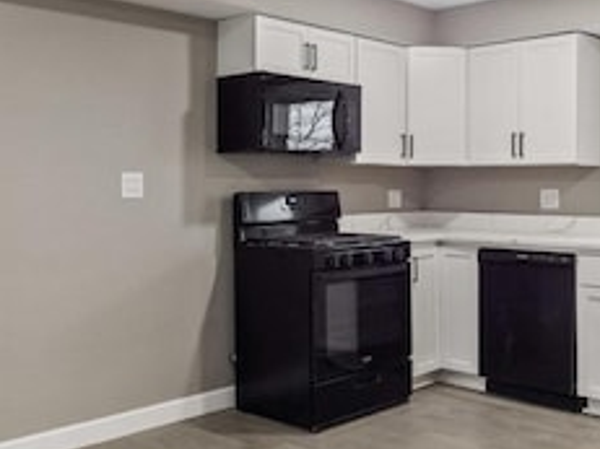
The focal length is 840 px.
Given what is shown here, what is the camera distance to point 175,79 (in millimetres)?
4492

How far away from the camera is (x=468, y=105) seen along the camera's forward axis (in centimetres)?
536

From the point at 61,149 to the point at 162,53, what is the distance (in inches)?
30.6

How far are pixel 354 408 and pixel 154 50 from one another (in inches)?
83.8

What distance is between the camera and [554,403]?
4.61 meters

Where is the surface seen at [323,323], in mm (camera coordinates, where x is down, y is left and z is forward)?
(505, -128, 4248)

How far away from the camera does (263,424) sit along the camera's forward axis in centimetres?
438

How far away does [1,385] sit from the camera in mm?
3823

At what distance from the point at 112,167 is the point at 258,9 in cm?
111

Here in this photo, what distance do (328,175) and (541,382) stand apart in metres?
1.79

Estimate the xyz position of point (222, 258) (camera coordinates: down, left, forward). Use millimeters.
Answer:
(193, 416, 4687)

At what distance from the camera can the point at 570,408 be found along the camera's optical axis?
4530 mm

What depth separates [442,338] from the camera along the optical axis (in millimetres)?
5163

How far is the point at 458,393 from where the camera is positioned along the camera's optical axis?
16.4 ft

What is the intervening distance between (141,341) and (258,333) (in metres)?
0.61

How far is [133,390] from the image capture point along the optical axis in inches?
170

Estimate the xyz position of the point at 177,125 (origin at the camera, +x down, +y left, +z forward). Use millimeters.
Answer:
(-508, 623, 4495)

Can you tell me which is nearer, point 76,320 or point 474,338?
point 76,320

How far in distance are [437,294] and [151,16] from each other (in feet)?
7.60

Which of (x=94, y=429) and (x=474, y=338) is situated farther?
(x=474, y=338)
